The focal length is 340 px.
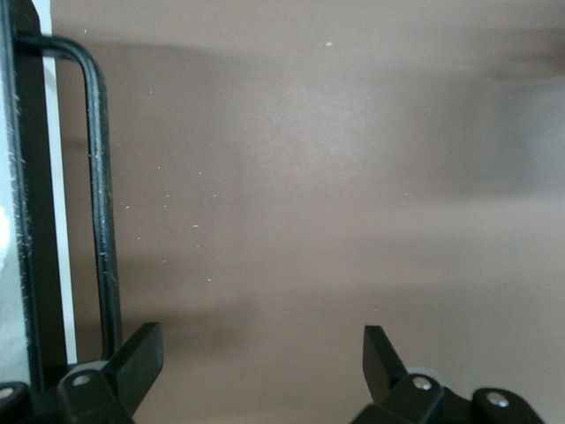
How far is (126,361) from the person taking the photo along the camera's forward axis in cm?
11.6

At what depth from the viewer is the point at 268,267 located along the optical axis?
0.34m

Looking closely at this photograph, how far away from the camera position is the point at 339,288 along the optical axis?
1.151 ft

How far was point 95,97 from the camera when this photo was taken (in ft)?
0.62

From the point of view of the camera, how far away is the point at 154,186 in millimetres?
312

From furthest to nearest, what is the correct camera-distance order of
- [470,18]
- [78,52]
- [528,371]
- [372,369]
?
1. [528,371]
2. [470,18]
3. [78,52]
4. [372,369]

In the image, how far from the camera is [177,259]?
321mm

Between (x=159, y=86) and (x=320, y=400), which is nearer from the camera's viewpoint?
(x=159, y=86)

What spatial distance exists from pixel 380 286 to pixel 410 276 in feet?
0.12

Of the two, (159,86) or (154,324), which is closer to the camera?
(154,324)

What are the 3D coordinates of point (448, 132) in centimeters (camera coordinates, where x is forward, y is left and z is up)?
(36.0, -17.2, 8.8)

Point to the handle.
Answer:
(101,220)

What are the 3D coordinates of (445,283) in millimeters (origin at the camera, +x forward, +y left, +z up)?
(372, -175, -74)

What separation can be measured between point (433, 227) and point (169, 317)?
28.5 cm

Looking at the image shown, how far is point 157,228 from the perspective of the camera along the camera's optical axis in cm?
31.5

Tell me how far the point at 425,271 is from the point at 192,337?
0.25 meters

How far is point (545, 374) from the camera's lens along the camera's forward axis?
405mm

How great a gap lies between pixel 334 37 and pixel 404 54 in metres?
0.08
